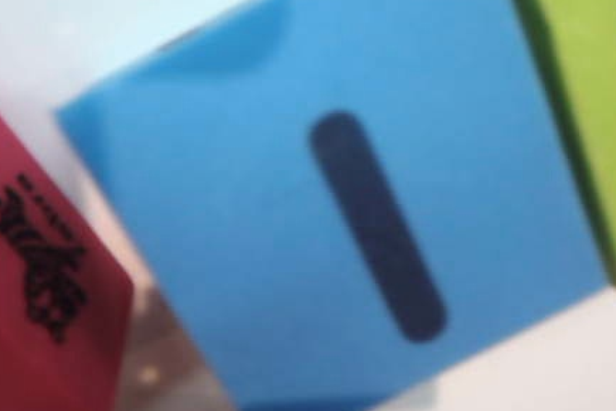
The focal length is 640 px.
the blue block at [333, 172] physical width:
5 cm
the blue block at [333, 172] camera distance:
7 cm
